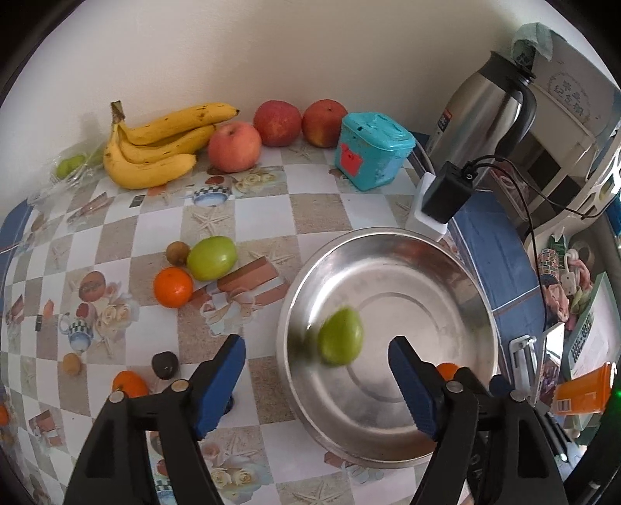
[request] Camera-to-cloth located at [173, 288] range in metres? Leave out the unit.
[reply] 0.183
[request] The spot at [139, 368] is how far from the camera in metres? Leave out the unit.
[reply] 0.172
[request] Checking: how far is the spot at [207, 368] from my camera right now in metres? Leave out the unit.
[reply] 0.082
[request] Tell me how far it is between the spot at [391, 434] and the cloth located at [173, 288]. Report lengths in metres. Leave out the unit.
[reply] 0.238
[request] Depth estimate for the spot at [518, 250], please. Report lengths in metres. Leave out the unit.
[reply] 0.318
